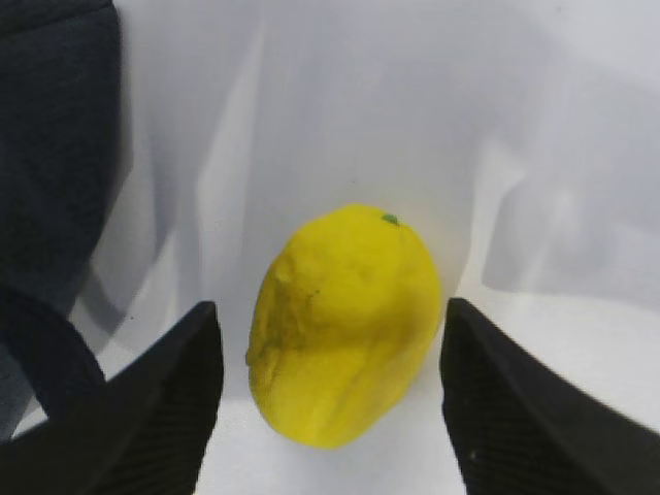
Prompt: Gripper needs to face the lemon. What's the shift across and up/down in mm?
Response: 5 mm to the right, 1 mm up

